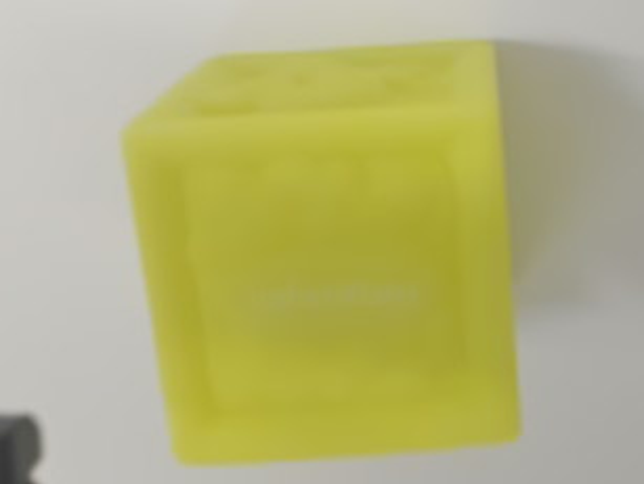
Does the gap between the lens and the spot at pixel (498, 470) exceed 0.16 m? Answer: Yes
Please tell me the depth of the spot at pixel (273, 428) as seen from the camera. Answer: It's about 0.168 m away.
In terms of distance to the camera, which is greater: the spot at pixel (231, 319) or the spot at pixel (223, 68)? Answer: The spot at pixel (223, 68) is more distant.
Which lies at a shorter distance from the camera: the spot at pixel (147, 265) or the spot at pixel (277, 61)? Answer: The spot at pixel (147, 265) is closer.
